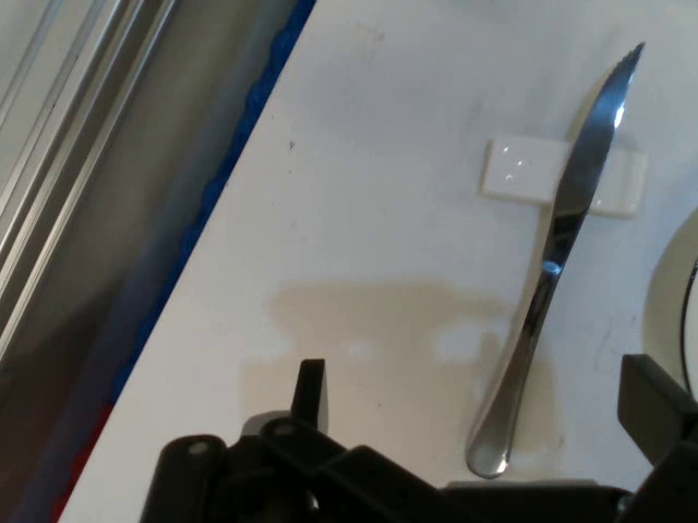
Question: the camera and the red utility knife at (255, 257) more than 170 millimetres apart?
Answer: Can't see any red utility knife.

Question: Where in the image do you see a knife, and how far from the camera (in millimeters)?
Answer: (551, 274), 336 millimetres

